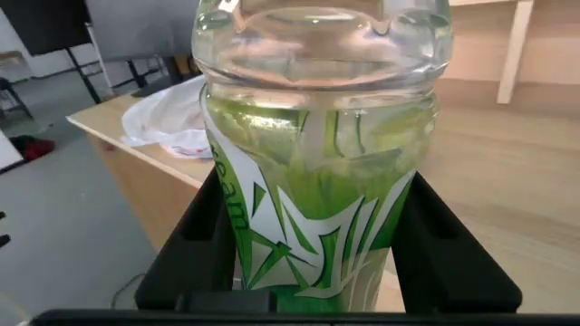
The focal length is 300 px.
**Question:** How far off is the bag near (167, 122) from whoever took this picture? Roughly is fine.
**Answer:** 0.64 metres

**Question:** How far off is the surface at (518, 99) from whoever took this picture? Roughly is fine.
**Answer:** 0.48 metres

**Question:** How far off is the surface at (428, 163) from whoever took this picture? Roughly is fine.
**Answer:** 0.40 metres

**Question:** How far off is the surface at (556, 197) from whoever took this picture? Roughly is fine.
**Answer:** 0.31 metres

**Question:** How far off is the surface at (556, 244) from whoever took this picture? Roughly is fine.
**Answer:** 0.27 metres

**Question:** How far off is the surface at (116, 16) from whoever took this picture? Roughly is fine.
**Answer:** 1.03 metres

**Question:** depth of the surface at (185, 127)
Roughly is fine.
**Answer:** 0.66 metres

